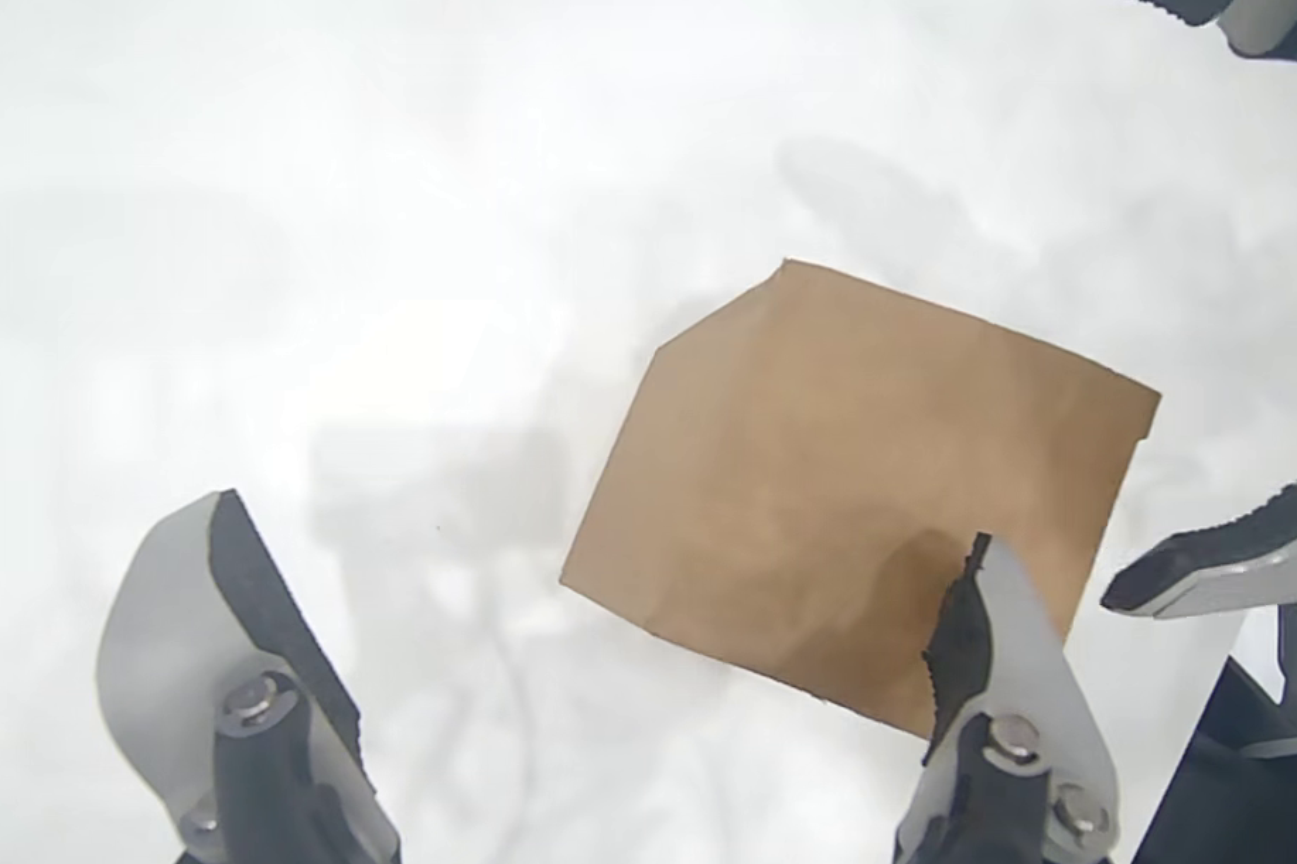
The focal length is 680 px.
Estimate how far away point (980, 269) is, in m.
0.254
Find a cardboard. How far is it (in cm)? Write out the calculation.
Pixel: (812, 458)
Edges: (783, 681), (933, 305)
Span in the image = sqrt((933 - 783)^2 + (681 - 305)^2) = 405 px
Actual span ≈ 7.7 cm
Depth = focal length * actual span / span in the image = 680 * 7.7 / 405 = 12.9 cm
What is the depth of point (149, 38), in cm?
16.7
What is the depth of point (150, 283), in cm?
17.0
